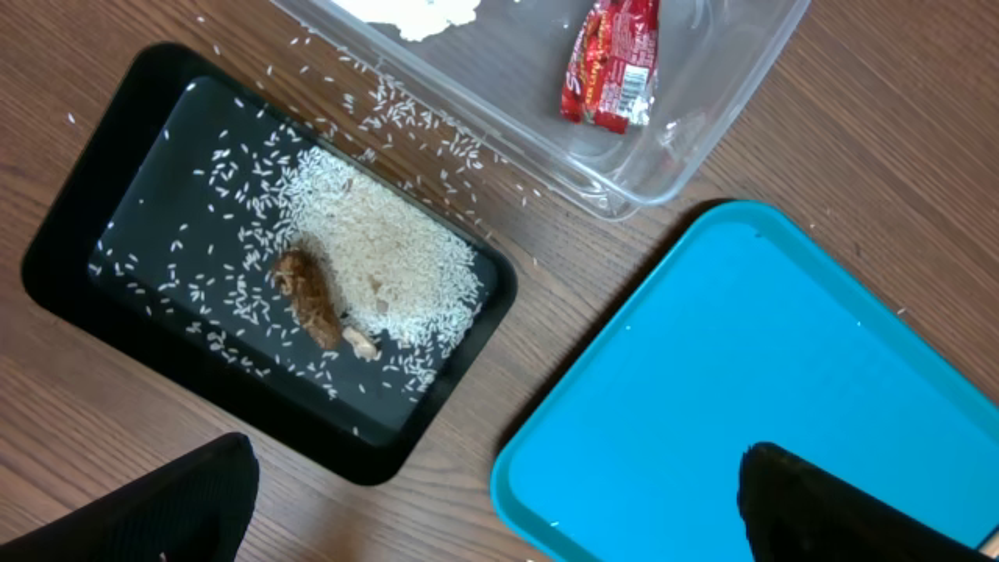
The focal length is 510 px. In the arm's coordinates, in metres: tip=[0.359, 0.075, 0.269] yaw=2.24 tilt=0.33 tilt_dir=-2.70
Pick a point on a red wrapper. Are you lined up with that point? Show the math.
Red wrapper: pixel (612, 63)
Spot straight below the gripper: (472, 279)
Offset right in the picture ≈ 0.087 m
Offset up in the picture ≈ 0.143 m
Picture right, in the arm's axes = (cos(yaw), sin(yaw)) = (cos(2.24), sin(2.24)) = (-0.620, 0.784)
Picture up, in the arm's axes = (-sin(yaw), cos(yaw)) = (-0.784, -0.620)
Move = offset right × picture right + offset up × picture up = 0.087 × (-0.620, 0.784) + 0.143 × (-0.784, -0.620) = (-0.166, -0.020) m
Target = tip + move = (0.359, 0.075) + (-0.166, -0.020) = (0.193, 0.055) m
Length of the move = √((-0.166)² + (-0.020)²) = 0.167 m
Lined up (within 0.02 m)? 0.167 ≥ 0.02, so no
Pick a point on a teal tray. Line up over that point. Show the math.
Teal tray: pixel (751, 352)
Spot straight below the gripper: (472, 279)
Offset right in the picture ≈ 0.213 m
Offset up in the picture ≈ -0.055 m
Picture right, in the arm's axes = (cos(yaw), sin(yaw)) = (cos(2.24), sin(2.24)) = (-0.620, 0.784)
Picture up, in the arm's axes = (-sin(yaw), cos(yaw)) = (-0.784, -0.620)
Move = offset right × picture right + offset up × picture up = 0.213 × (-0.620, 0.784) + (-0.055) × (-0.784, -0.620) = (-0.089, 0.201) m
Target = tip + move = (0.359, 0.075) + (-0.089, 0.201) = (0.270, 0.276) m
Length of the move = √((-0.089)² + 0.201²) = 0.220 m
Lined up before the move (within 0.02 m)? 0.220 ≥ 0.02, so no
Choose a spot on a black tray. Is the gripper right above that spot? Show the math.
Black tray: pixel (133, 194)
Spot straight below the gripper: (472, 279)
Offset right in the picture ≈ -0.229 m
Offset up in the picture ≈ 0.057 m
Picture right, in the arm's axes = (cos(yaw), sin(yaw)) = (cos(2.24), sin(2.24)) = (-0.620, 0.784)
Picture up, in the arm's axes = (-sin(yaw), cos(yaw)) = (-0.784, -0.620)
Move = offset right × picture right + offset up × picture up = -0.229 × (-0.620, 0.784) + 0.057 × (-0.784, -0.620) = (0.097, -0.215) m
Target = tip + move = (0.359, 0.075) + (0.097, -0.215) = (0.456, -0.140) m
Length of the move = √(0.097² + (-0.215)²) = 0.236 m
Lined up (within 0.02 m)? 0.236 ≥ 0.02, so no
